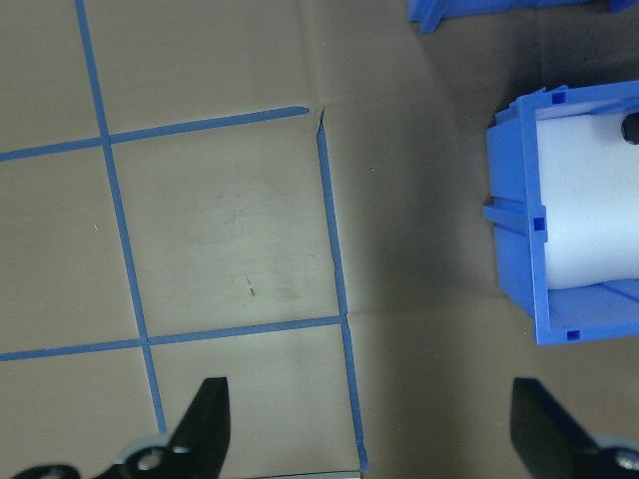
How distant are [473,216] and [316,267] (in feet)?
0.603

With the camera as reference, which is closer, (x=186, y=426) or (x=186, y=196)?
(x=186, y=426)

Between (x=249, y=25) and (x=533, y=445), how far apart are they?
0.486 metres

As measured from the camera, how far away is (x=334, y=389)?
54.7 cm

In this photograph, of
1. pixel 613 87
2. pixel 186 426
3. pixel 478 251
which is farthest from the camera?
pixel 478 251

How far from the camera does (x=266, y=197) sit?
0.519m

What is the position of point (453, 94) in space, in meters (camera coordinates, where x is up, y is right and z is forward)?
(0.154, 0.137, 0.489)

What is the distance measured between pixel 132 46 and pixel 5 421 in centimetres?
49.1

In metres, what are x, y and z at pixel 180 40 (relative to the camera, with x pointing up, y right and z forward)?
(0.216, -0.156, 0.500)

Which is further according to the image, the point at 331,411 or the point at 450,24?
the point at 331,411

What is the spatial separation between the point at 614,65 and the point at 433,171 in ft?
0.689

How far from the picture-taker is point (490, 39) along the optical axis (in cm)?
47.8

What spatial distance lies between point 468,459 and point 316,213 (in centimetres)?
34.4

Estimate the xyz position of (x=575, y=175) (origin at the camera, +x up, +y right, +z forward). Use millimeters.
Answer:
(69, 266, 488)

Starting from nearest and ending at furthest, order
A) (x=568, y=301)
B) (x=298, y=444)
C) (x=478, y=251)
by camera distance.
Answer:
(x=568, y=301) < (x=478, y=251) < (x=298, y=444)

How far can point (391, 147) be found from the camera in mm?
501

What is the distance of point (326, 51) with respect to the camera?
1.612ft

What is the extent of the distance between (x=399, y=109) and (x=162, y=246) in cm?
31.0

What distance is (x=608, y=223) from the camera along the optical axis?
49.2 cm

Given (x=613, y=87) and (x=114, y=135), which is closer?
(x=613, y=87)

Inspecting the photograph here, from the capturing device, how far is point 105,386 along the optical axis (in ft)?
1.862

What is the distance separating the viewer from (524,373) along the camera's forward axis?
529mm

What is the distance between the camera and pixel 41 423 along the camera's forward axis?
58.1 cm
